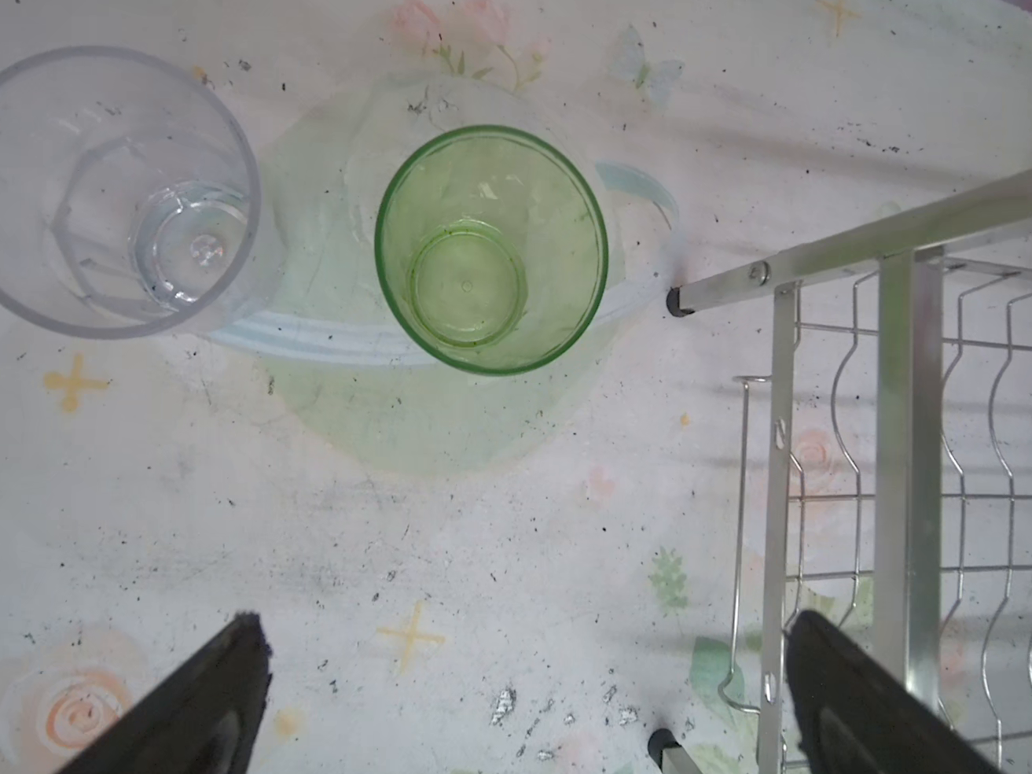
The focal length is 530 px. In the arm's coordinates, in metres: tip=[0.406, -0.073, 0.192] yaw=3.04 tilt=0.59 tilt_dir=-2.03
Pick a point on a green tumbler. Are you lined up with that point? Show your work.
Green tumbler: pixel (489, 251)
Going straight down, the gripper lands at: (445, 486)
Gap right in the picture ≈ 0.022 m
Gap up in the picture ≈ 0.112 m
Picture right, in the arm's axes = (cos(yaw), sin(yaw)) = (cos(3.04), sin(3.04)) = (-0.995, 0.101)
Picture up, in the arm's axes = (-sin(yaw), cos(yaw)) = (-0.101, -0.995)
Move = gap right × picture right + gap up × picture up = 0.022 × (-0.995, 0.101) + 0.112 × (-0.101, -0.995) = (-0.033, -0.109) m
Goal = tip + move = (0.406, -0.073) + (-0.033, -0.109) = (0.373, -0.182) m
Distance to move = √((-0.033)² + (-0.109)²) = 0.114 m
Lined up (within 0.02 m)? 0.114 ≥ 0.02, so no
